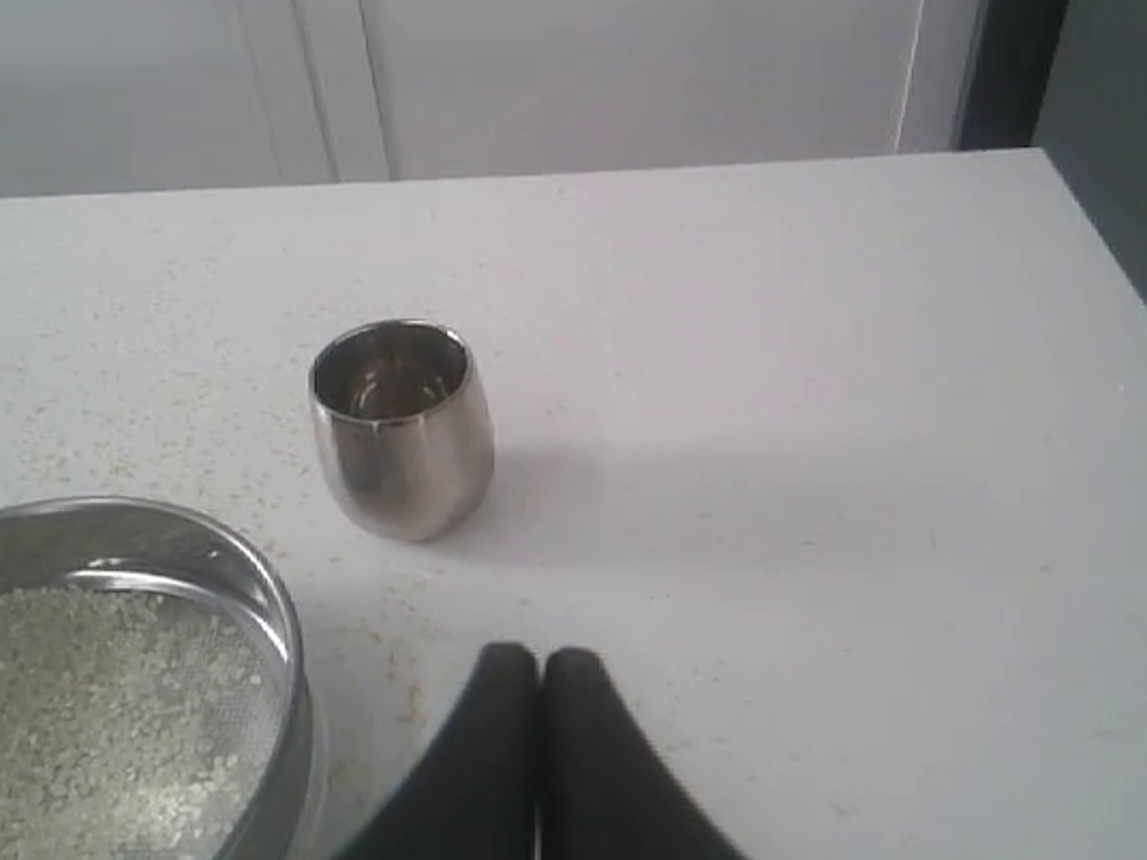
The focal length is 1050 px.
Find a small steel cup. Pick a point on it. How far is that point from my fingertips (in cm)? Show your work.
Where the fingertips would meet: pixel (533, 722), depth ≈ 12.0 cm
Small steel cup: pixel (396, 446), depth ≈ 40.7 cm
Forward = object depth - fingertip depth = 40.7 - 12.0 = 28.7 cm
Right of the fingertips ≈ -5.4 cm
Down from the fingertips ≈ -3.0 cm
Straight-line distance = √(forward² + right² + down²) = √(28.7² + (-5.4)² + (-3.0)²) = 29.4 cm
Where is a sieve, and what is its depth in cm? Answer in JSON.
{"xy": [195, 574], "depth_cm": 43.4}
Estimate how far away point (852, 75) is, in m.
1.001
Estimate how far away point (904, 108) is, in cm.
102.2
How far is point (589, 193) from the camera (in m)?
0.657
